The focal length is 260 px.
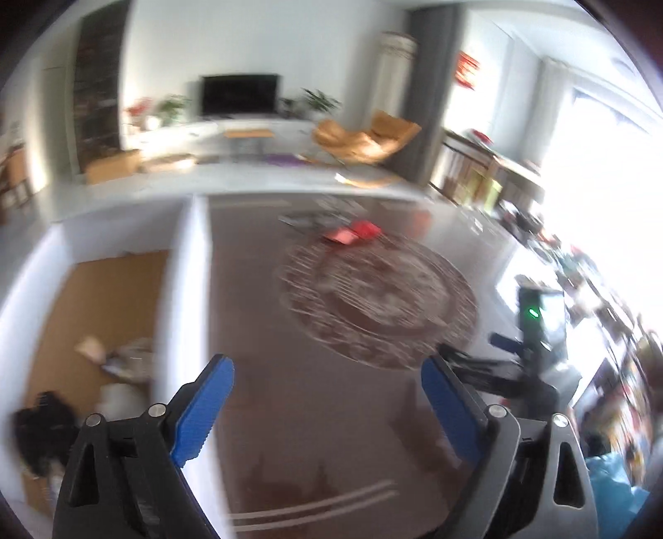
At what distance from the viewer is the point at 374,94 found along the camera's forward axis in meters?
2.324

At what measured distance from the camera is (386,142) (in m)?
2.023

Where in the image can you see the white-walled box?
[182,290]

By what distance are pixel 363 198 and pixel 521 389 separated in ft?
2.047

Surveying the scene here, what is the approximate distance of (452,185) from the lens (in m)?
2.266

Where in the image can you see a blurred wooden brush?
(91, 345)

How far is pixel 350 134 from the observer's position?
2.003 m

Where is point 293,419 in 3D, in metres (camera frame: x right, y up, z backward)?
(-0.033, -0.140, -0.245)

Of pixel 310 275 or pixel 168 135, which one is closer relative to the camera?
pixel 310 275

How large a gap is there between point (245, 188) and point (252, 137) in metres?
0.950

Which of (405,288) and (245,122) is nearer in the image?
(405,288)

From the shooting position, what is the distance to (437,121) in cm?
207.9

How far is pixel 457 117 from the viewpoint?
6.745ft

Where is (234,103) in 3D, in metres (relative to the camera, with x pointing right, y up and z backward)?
(-0.996, 2.023, -2.150)

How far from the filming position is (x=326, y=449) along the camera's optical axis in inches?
8.86

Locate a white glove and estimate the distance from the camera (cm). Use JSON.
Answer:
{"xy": [120, 393], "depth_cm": 20.8}

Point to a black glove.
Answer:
(42, 423)

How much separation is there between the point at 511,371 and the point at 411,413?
12.8 cm

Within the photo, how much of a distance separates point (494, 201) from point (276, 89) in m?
2.634

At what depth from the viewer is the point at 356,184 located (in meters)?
2.123

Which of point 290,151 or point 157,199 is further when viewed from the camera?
point 290,151
